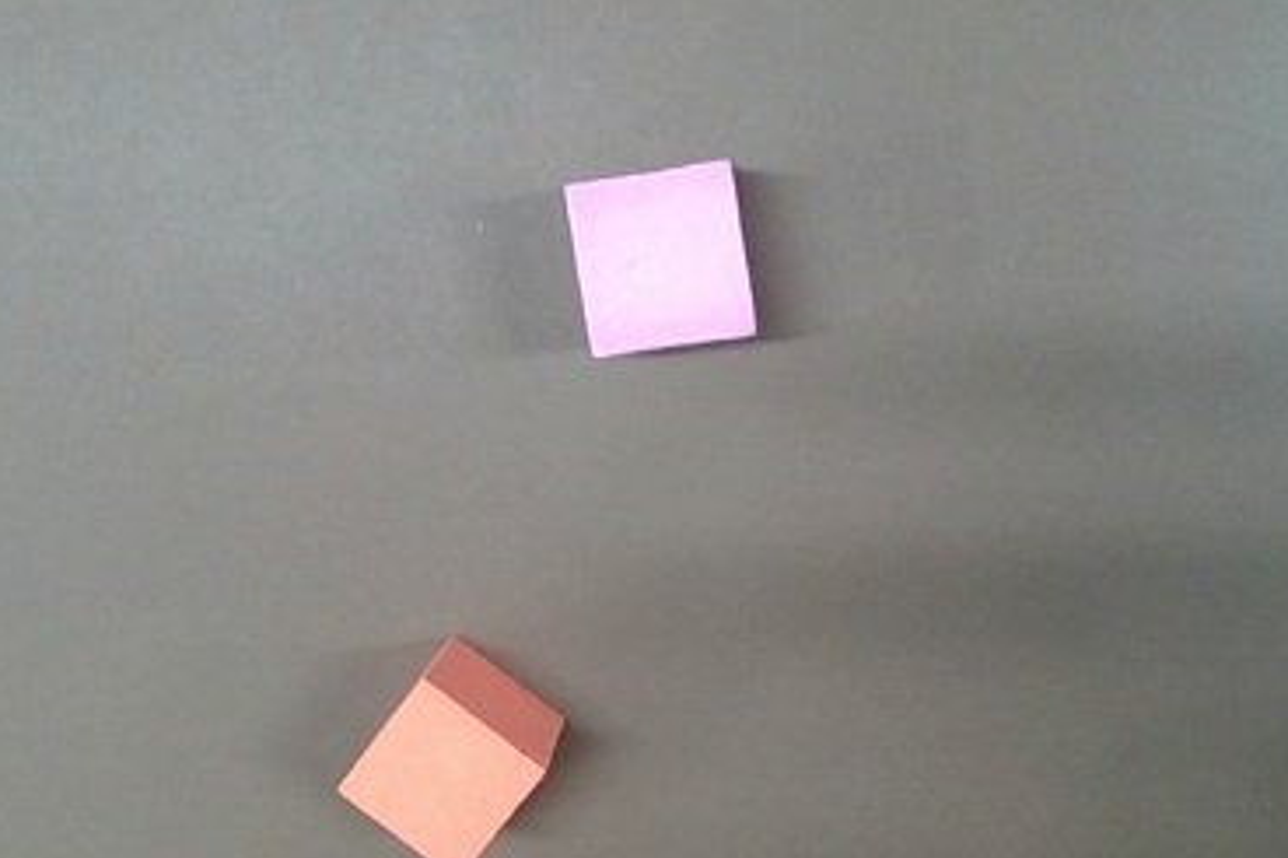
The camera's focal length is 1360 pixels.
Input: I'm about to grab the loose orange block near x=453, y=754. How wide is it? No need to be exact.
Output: Approximately 6 centimeters
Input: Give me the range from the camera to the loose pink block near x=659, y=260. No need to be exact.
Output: Approximately 49 centimeters
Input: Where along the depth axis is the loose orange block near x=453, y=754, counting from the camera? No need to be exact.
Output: Approximately 52 centimeters
